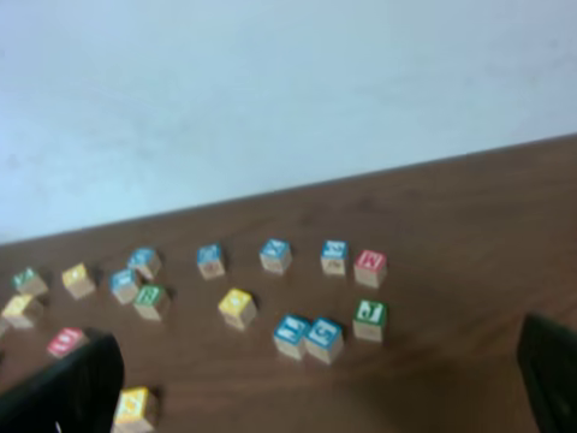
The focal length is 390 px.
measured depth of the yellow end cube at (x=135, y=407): 38.3 centimetres.
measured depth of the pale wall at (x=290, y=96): 57.7 centimetres.
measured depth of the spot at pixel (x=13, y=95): 55.3 centimetres.
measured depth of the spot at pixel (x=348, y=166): 65.6 centimetres.
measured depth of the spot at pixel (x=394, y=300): 45.3 centimetres.
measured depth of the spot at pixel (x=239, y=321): 45.7 centimetres.
